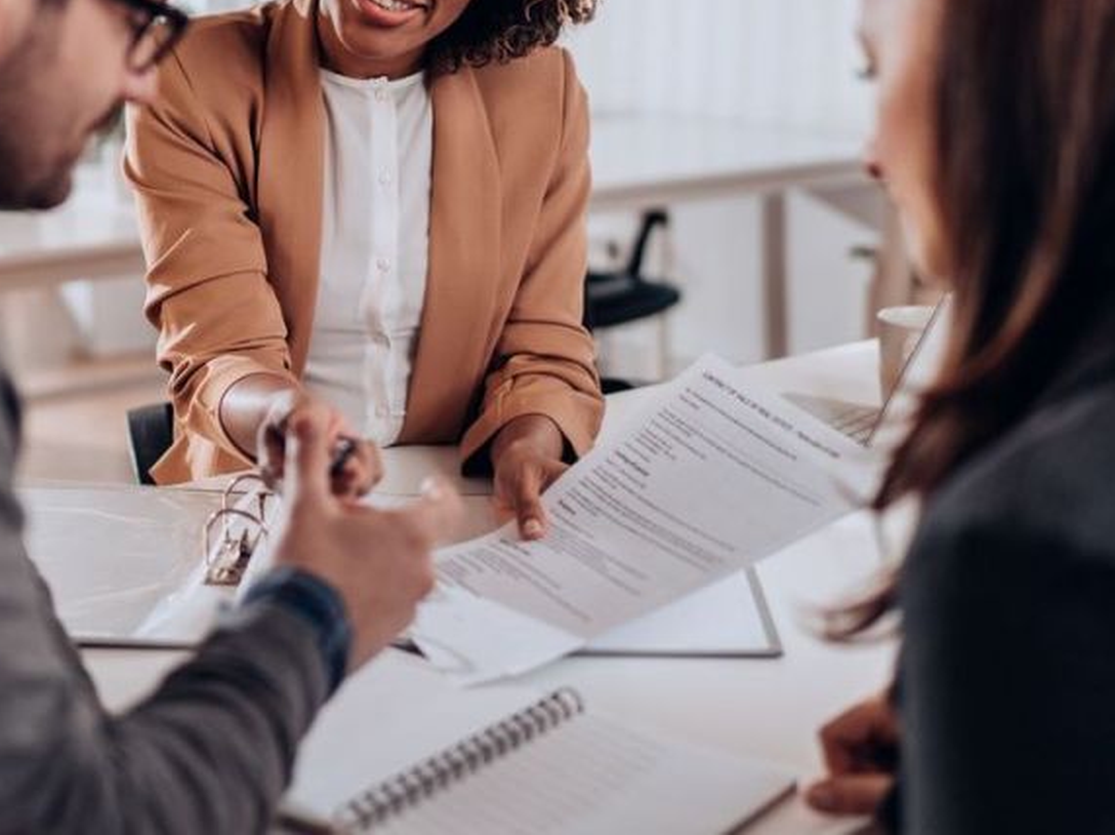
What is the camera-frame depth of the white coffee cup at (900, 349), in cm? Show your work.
Edges: (930, 305), (882, 396)
Physical size across the view ≈ 10.7 cm
Apparent size = √((930 − 882)² + (396 − 305)²) = 103 px
Focal length ≈ 1790 px
Depth = focal length × physical size ÷ apparent size = 1790 × 10.7 ÷ 103 = 186.0 cm
